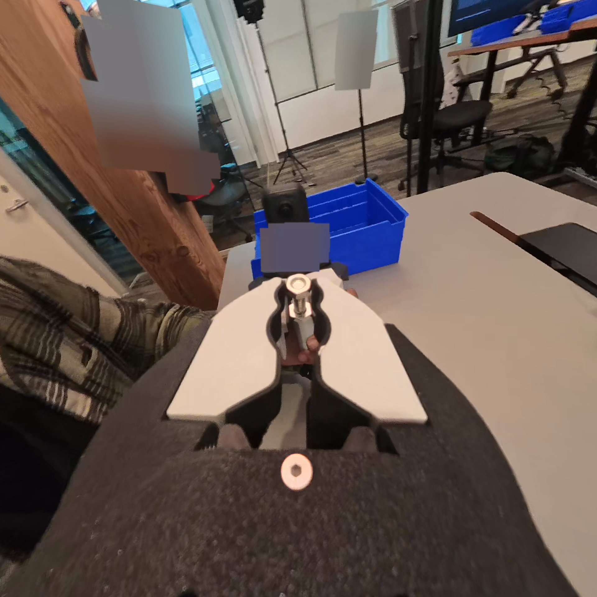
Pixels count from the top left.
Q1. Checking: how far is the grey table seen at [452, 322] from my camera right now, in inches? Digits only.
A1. 14.5

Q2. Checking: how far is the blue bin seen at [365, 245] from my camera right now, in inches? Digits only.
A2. 17.7

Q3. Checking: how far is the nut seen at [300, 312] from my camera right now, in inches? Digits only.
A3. 5.5

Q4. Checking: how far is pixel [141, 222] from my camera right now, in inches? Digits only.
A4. 26.3

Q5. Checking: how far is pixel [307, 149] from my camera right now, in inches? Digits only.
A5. 176.1

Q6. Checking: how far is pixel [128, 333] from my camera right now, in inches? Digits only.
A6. 13.8

